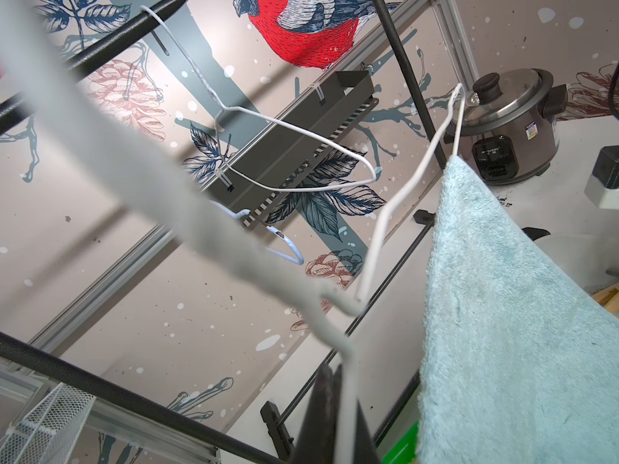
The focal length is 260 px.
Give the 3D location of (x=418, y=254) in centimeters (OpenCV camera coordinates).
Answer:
(27.2, 5.1, 62.9)

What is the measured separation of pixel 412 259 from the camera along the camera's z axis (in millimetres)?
626

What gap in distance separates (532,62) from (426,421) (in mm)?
863

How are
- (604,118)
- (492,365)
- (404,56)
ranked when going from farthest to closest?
(604,118)
(404,56)
(492,365)

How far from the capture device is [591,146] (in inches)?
19.96

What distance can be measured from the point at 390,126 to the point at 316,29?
29.8 cm

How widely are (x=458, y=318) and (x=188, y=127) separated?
1.892 feet

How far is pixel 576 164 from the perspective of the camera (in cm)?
50.3

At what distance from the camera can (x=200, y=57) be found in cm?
53.8

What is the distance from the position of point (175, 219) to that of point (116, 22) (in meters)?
0.600

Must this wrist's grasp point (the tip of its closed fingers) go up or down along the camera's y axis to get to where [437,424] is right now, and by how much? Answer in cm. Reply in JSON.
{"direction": "down", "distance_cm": 4.2}

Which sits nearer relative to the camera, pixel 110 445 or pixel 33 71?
pixel 33 71

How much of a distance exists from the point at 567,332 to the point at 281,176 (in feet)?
1.357

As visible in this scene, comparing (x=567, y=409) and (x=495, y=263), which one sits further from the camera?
(x=567, y=409)

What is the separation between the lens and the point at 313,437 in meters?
0.064

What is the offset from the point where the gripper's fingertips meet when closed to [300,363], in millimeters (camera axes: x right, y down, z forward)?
(-28, 250, 550)

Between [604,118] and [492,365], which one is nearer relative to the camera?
[492,365]

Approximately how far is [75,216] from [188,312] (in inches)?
10.61

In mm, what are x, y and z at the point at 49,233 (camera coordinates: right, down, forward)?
(-451, 2, 498)

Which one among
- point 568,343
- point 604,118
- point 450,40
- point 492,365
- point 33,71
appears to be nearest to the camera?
point 33,71

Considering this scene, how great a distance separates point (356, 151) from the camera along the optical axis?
2.316 ft

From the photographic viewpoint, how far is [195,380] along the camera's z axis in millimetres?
651

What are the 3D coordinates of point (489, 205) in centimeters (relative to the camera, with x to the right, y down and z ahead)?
(13.9, -2.0, 19.0)

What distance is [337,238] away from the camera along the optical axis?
28.80 inches

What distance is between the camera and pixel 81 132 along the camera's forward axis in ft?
0.245

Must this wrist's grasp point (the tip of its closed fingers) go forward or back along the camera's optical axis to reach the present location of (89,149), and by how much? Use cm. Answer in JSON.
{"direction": "back", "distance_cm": 2.0}

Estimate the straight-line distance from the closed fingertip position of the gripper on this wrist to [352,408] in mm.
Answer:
25
